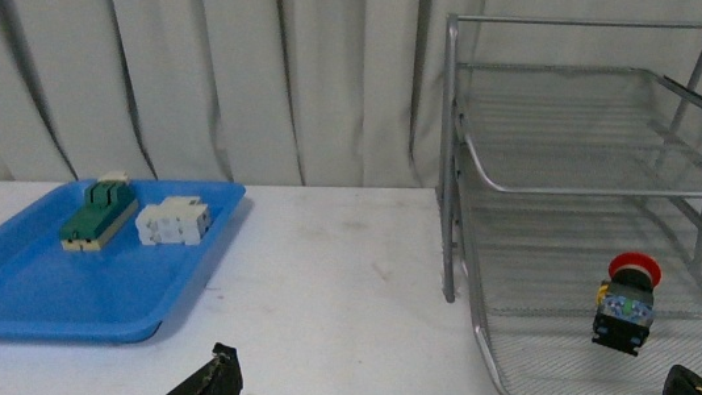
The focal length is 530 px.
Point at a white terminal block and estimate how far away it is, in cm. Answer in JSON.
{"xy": [172, 219], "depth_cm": 61.4}
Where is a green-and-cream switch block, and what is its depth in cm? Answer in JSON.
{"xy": [99, 213], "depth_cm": 63.3}
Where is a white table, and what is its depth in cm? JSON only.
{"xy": [330, 308], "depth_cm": 53.5}
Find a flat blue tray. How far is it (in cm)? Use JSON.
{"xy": [53, 294], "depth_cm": 55.0}
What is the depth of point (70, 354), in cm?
47.4
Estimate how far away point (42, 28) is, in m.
0.65
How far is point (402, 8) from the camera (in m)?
0.61
